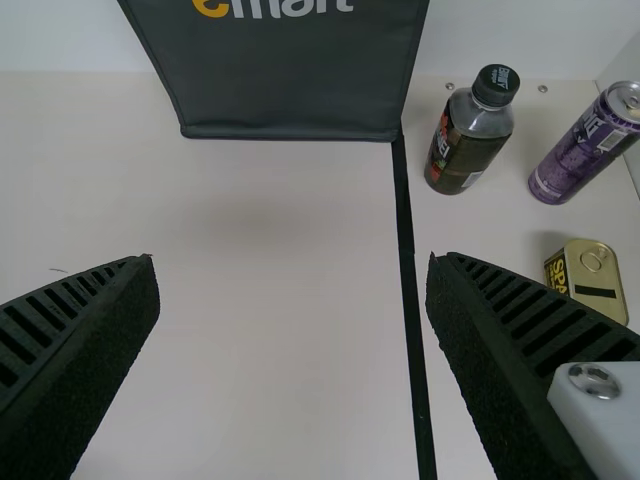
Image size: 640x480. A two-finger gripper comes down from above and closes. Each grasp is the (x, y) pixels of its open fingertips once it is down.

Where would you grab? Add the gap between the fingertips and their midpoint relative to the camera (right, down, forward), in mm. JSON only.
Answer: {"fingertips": [[446, 96], [529, 110]], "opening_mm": 83, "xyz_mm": [168, -137, 392]}

